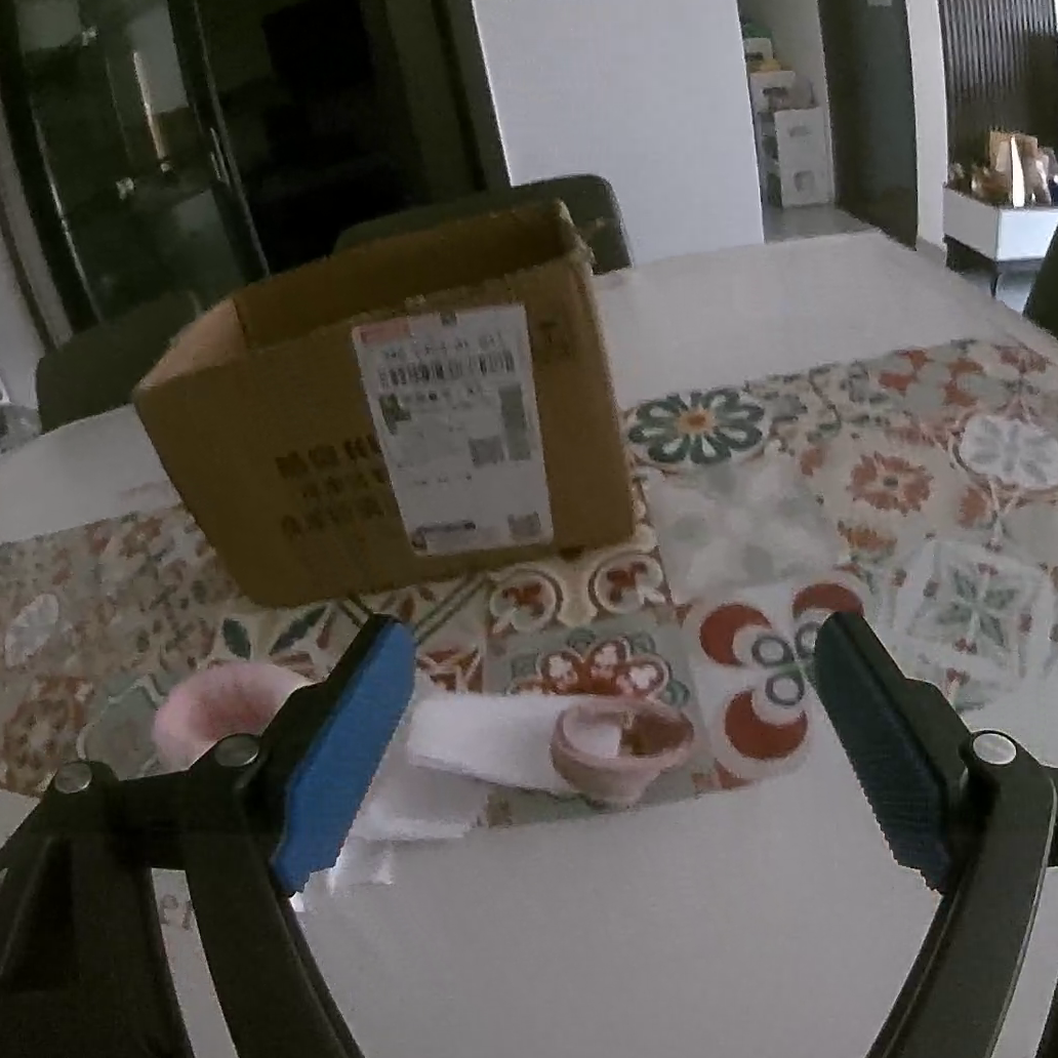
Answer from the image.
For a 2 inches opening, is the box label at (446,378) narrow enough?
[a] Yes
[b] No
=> [b] No
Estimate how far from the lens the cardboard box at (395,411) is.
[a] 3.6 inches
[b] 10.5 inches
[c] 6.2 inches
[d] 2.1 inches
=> [b] 10.5 inches
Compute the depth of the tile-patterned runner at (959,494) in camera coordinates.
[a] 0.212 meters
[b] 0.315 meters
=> [b] 0.315 meters
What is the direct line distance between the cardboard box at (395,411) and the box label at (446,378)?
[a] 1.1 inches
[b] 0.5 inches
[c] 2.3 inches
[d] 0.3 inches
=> [a] 1.1 inches
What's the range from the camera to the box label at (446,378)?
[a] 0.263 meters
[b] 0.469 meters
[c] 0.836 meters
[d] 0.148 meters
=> [a] 0.263 meters
